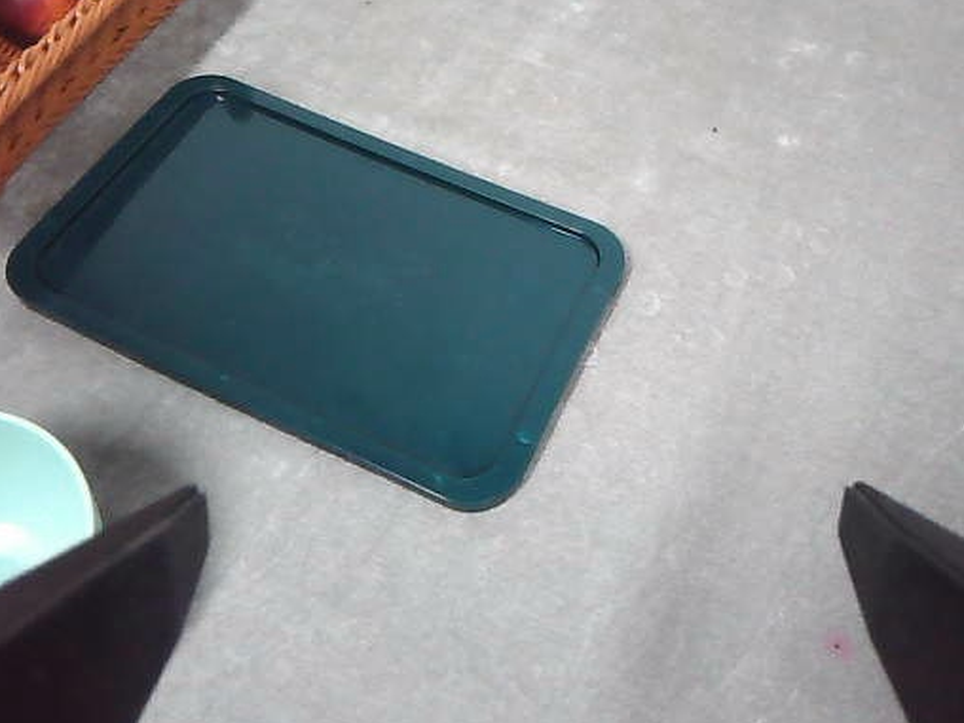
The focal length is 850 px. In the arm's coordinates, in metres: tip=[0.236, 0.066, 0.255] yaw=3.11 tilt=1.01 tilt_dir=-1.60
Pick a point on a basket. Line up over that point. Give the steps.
Basket: at (14, 92)
Going straight down, the gripper lands: below the picture
Gap right in the picture ≈ -0.238 m
Gap up in the picture ≈ 0.266 m
Picture right, in the arm's axes = (cos(yaw), sin(yaw)) = (cos(3.11), sin(3.11)) = (-1.000, 0.032)
Picture up, in the arm's axes = (-sin(yaw), cos(yaw)) = (-0.032, -1.000)
Move = gap right × picture right + gap up × picture up = -0.238 × (-1.000, 0.032) + 0.266 × (-0.032, -1.000) = (0.229, -0.274) m
New position = tip + move = (0.236, 0.066) + (0.229, -0.274) = (0.465, -0.208) m
Length of the move = √(0.229² + (-0.274)²) = 0.357 m
Already lined up (within 0.02 m)? 0.357 ≥ 0.02, so no
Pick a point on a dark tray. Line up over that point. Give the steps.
Dark tray: at (319, 279)
Going straight down, the gripper lands: below the picture
Gap right in the picture ≈ -0.101 m
Gap up in the picture ≈ 0.209 m
Picture right, in the arm's axes = (cos(yaw), sin(yaw)) = (cos(3.11), sin(3.11)) = (-1.000, 0.032)
Picture up, in the arm's axes = (-sin(yaw), cos(yaw)) = (-0.032, -1.000)
Move = gap right × picture right + gap up × picture up = -0.101 × (-1.000, 0.032) + 0.209 × (-0.032, -1.000) = (0.094, -0.212) m
New position = tip + move = (0.236, 0.066) + (0.094, -0.212) = (0.330, -0.146) m
Length of the move = √(0.094² + (-0.212)²) = 0.232 m
Already lined up (within 0.02 m)? 0.232 ≥ 0.02, so no
